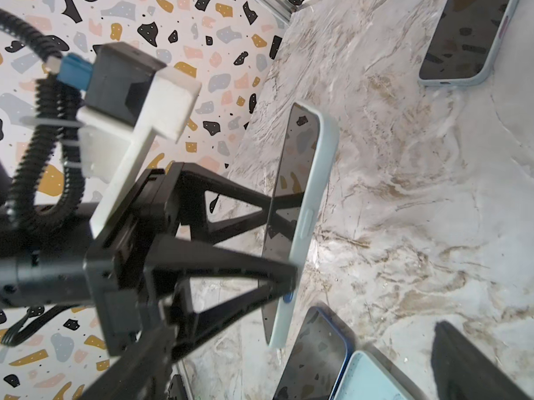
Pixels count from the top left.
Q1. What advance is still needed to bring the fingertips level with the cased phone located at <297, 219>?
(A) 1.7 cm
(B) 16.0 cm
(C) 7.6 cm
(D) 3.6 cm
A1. C

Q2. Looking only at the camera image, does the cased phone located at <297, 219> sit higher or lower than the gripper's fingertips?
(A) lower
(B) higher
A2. B

